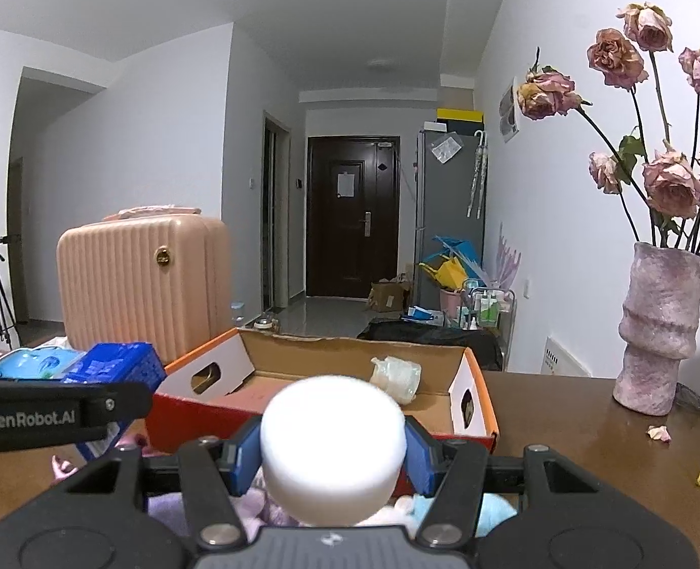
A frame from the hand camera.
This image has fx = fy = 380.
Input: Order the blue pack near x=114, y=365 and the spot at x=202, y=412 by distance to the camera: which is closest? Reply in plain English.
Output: Of the spot at x=202, y=412 and the blue pack near x=114, y=365, the one nearer the lens is the blue pack near x=114, y=365.
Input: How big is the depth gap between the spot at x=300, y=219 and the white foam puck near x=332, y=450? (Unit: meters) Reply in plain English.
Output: Relative to the camera, the spot at x=300, y=219 is deeper than the white foam puck near x=332, y=450 by 4.664 m.
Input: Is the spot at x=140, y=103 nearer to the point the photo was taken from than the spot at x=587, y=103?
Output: No.
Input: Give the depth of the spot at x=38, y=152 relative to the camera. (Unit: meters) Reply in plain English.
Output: The estimated depth of the spot at x=38, y=152 from the camera is 2.893 m.
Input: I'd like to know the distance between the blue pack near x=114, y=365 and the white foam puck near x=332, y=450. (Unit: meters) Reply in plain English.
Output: The real-world distance between the blue pack near x=114, y=365 and the white foam puck near x=332, y=450 is approximately 0.132 m.
